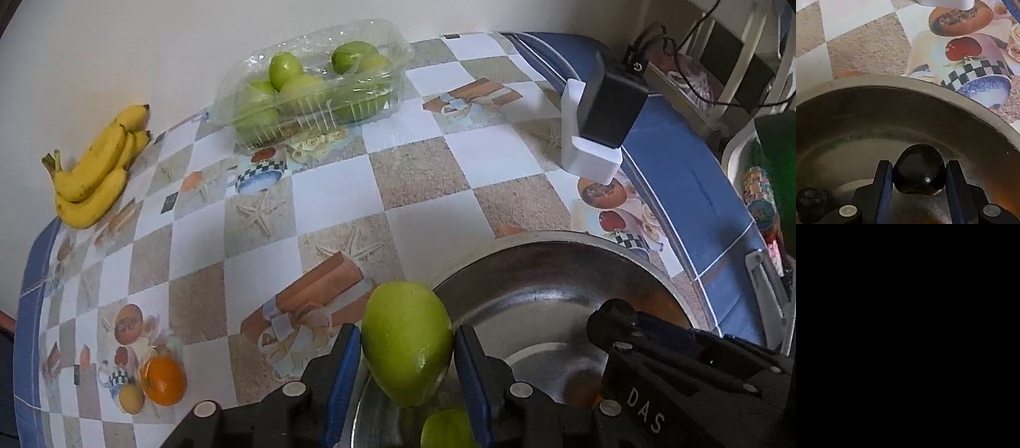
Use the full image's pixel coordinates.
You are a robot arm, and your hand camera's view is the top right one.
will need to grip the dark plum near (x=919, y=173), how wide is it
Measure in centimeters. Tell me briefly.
I'd put it at 2.7 cm.
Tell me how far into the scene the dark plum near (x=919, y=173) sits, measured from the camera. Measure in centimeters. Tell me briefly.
Estimated at 11.0 cm.
